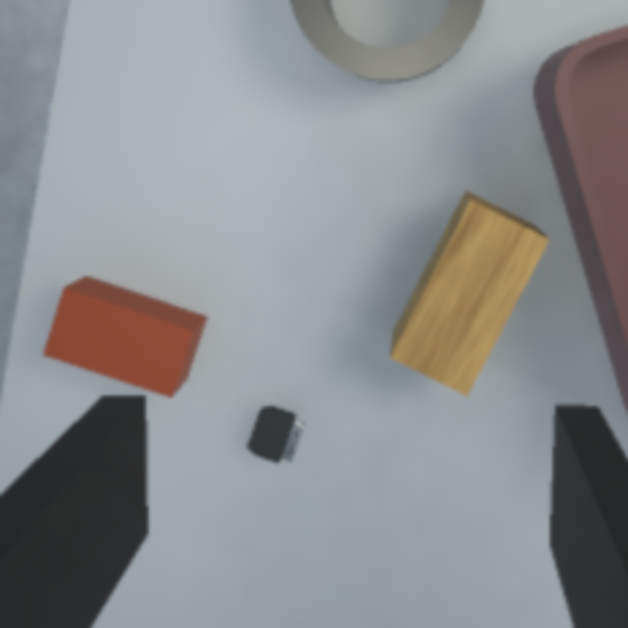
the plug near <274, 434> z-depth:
49.8 cm.
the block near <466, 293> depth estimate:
41.4 cm.
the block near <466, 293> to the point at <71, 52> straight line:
29.2 cm.
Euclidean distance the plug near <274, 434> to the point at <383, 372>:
8.0 cm.
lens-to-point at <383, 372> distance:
48.7 cm.
